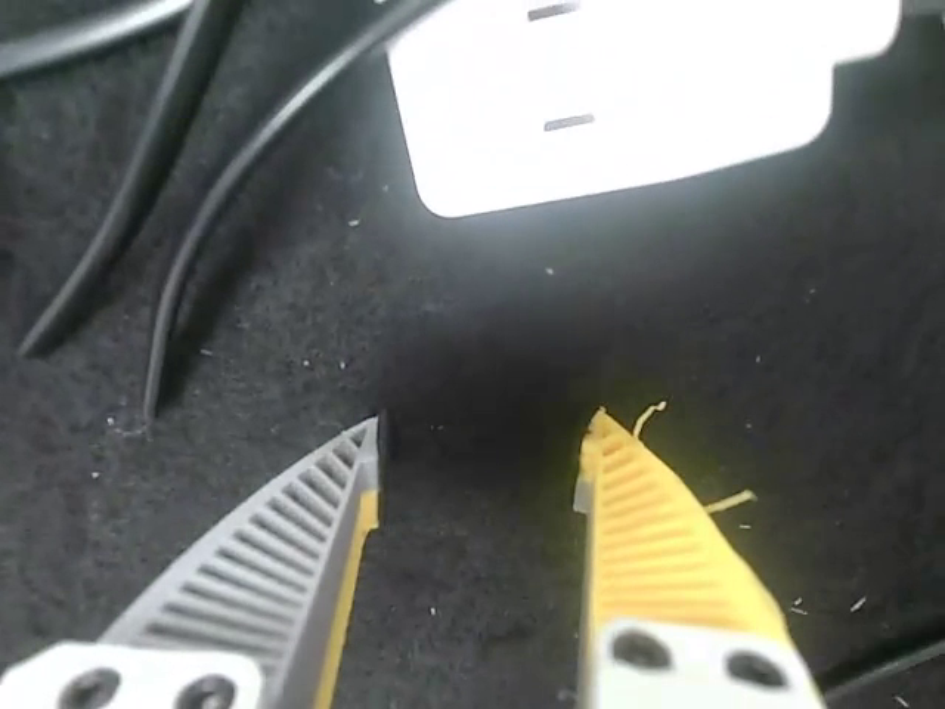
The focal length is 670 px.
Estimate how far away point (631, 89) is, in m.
0.077
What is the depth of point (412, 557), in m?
0.134
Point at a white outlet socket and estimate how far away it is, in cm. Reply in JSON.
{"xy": [620, 89], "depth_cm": 7.7}
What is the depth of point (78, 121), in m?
0.099
